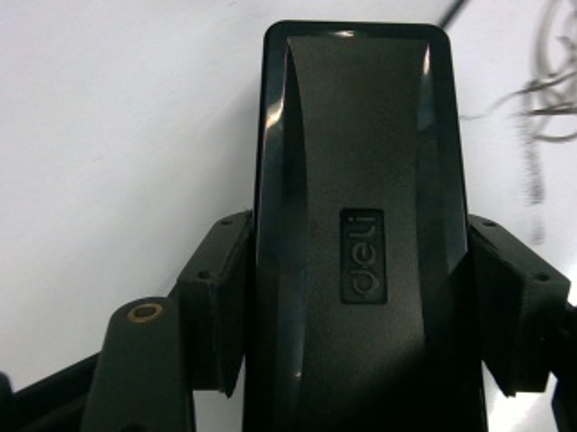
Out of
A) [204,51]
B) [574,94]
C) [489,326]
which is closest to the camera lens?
[489,326]

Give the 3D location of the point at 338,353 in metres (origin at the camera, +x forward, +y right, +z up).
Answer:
(0.072, 0.009, -0.025)

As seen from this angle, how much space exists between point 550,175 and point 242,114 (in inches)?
4.05

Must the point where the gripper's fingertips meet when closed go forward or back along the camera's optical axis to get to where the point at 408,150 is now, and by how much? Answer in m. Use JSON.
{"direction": "back", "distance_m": 0.031}

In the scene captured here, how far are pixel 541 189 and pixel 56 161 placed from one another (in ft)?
0.538

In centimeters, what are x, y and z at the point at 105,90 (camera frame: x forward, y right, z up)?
(15.2, -6.8, 4.7)

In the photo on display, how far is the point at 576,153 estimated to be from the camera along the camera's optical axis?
114mm

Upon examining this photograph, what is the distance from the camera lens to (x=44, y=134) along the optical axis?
151 millimetres

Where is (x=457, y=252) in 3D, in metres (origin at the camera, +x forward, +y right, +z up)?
(0.076, 0.034, -0.007)

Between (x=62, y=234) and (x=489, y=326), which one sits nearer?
(x=489, y=326)

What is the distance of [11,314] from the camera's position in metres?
0.134

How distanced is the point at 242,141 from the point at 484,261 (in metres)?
0.091

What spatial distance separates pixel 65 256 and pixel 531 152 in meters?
0.155

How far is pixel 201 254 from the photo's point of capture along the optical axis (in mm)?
75

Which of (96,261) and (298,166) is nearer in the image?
(298,166)

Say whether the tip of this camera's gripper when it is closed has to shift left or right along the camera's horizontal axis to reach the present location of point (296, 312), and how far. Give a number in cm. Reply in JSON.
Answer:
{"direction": "left", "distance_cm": 1.7}

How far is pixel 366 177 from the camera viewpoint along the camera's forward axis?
81mm

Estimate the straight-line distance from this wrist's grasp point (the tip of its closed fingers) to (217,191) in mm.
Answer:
50

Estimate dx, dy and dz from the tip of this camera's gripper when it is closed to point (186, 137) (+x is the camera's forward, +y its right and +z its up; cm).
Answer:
(2.9, -5.4, 3.5)

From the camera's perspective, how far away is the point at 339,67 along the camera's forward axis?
0.088 m

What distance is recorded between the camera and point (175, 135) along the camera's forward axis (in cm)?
14.2

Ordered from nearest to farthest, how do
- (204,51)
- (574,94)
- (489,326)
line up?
(489,326)
(574,94)
(204,51)

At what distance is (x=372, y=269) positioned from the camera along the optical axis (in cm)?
7.5

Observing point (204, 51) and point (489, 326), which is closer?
point (489, 326)

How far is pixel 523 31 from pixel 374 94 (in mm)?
83

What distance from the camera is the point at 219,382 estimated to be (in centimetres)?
6.9

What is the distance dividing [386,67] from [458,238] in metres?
0.042
